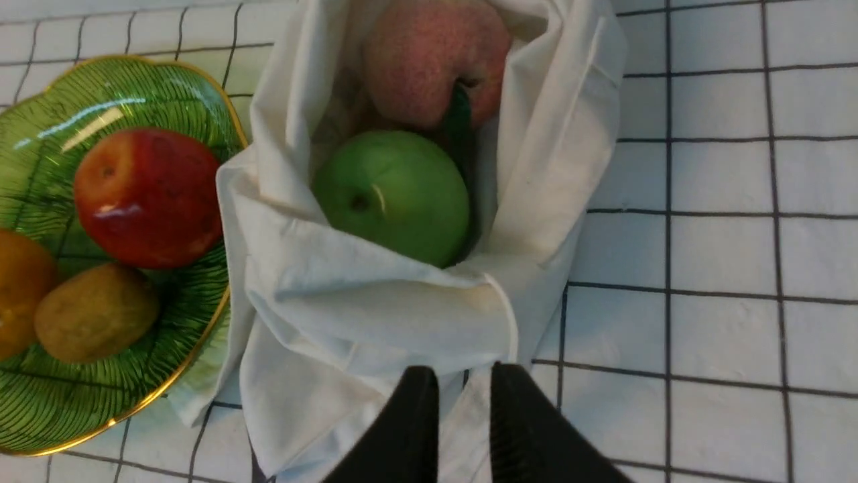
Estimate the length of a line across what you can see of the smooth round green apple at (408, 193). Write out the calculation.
True size ≈ 7.4 cm
Edge pixels: (326, 161), (469, 217)
Size in the image = √((469 - 326)² + (217 - 161)²) = 154 px
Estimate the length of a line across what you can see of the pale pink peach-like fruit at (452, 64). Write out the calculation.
True size ≈ 7.4 cm
Edge pixels: (361, 64), (505, 64)
Size in the image = 505 - 361 = 144 px
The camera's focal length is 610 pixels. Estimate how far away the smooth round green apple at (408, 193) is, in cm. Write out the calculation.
Distance from the camera = focal length × true size / size in the image = 610 × 7.4 / 154 = 29.3 cm
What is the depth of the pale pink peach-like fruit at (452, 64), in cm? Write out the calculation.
Distance from the camera = focal length × true size / size in the image = 610 × 7.4 / 144 = 31.3 cm
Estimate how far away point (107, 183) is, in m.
0.328
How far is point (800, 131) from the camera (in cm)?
31.3
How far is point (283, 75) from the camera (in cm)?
28.6
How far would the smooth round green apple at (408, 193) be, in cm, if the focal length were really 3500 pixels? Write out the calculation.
Distance from the camera = focal length × true size / size in the image = 3500 × 7.4 / 154 = 168.2 cm
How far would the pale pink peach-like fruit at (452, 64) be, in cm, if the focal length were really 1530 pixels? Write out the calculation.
Distance from the camera = focal length × true size / size in the image = 1530 × 7.4 / 144 = 78.6 cm
